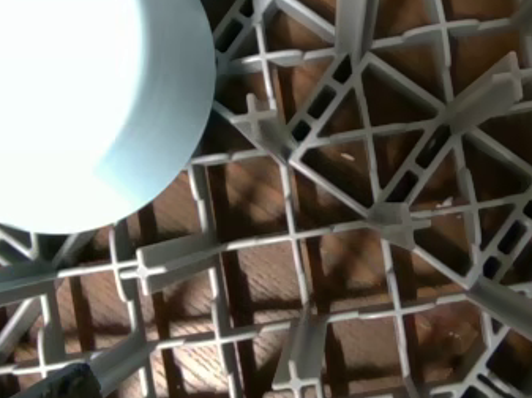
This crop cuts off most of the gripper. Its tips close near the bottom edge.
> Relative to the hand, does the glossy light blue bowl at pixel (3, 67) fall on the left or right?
Left.
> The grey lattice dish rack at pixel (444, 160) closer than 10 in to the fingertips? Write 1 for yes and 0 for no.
1
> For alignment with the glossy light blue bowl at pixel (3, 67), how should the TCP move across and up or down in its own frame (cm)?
8.8 cm left / 4.5 cm up.
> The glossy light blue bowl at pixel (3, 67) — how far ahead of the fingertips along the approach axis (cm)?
7.4 cm.
